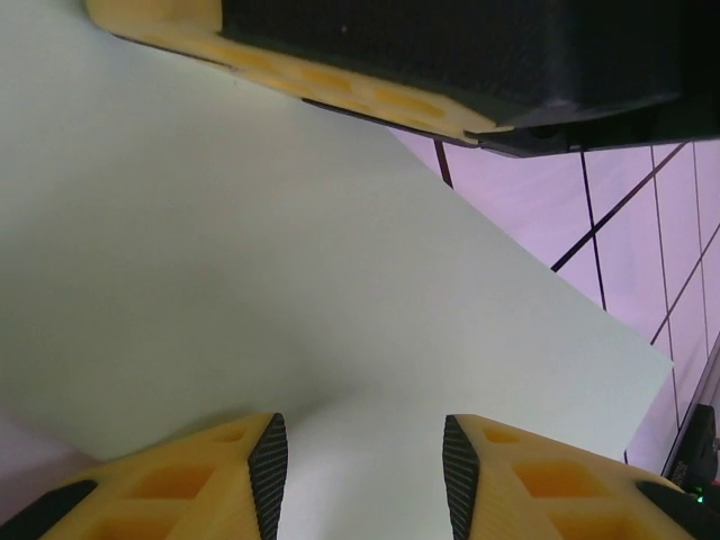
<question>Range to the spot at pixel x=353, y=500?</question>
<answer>Around 12 centimetres.</answer>
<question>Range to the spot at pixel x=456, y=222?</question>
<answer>Around 14 centimetres.</answer>
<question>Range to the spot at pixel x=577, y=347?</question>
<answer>Around 20 centimetres.</answer>
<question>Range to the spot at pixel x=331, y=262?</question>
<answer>Around 11 centimetres.</answer>
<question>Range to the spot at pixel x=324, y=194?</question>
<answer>Around 11 centimetres.</answer>
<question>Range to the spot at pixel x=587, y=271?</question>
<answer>Around 21 centimetres.</answer>
